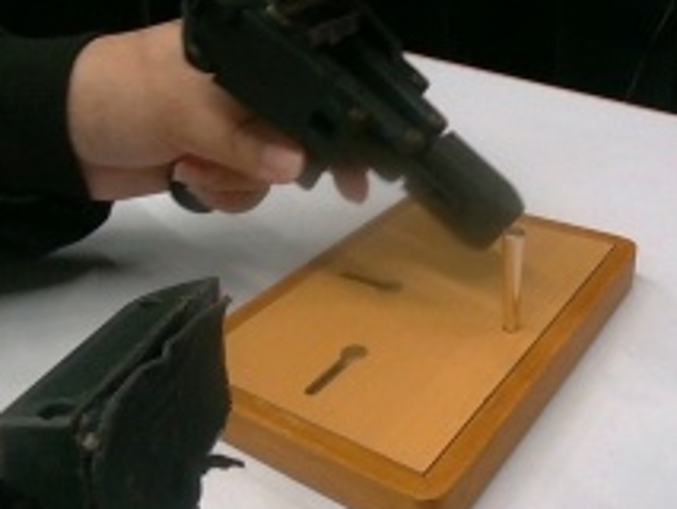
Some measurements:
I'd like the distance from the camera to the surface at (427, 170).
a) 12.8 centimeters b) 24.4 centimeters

b

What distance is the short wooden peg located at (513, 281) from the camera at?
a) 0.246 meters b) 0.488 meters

a

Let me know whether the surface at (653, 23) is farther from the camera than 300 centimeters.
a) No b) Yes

a

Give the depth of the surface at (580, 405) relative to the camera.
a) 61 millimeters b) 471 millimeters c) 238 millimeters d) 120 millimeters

c

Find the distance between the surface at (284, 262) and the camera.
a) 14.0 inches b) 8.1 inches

a

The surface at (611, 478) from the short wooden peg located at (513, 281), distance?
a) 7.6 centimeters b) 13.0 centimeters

a

